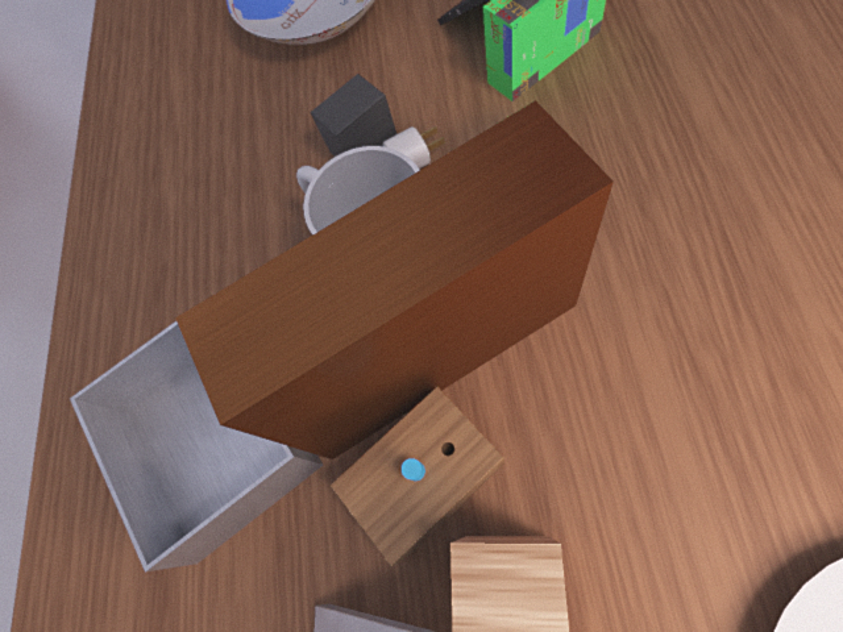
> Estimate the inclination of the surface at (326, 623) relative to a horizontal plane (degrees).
44°.
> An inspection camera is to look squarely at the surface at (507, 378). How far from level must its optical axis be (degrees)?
90°.
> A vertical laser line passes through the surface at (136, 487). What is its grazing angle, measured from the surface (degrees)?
0°.
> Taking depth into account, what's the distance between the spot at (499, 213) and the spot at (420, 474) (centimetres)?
15.3 centimeters.
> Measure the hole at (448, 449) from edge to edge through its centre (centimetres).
0.8 centimeters.
